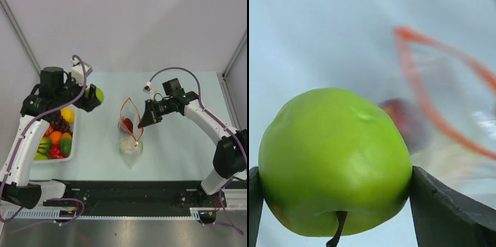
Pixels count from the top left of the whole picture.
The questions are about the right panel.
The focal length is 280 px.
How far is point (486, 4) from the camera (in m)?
0.530
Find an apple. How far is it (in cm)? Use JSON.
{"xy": [334, 161], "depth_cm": 10.9}
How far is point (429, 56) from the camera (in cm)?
50.6
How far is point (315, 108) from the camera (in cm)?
12.2
